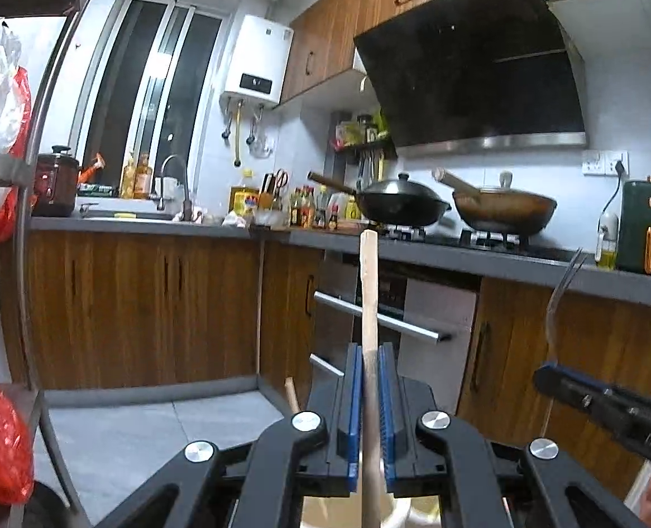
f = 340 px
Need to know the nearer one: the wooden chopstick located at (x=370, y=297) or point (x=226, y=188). The wooden chopstick located at (x=370, y=297) is nearer the lens.
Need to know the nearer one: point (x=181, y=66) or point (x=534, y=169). Point (x=534, y=169) is nearer the lens.
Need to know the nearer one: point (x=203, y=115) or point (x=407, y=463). Point (x=407, y=463) is nearer the lens.
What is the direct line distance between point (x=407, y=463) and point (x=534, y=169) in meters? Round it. Roughly 1.3 meters in a straight line.
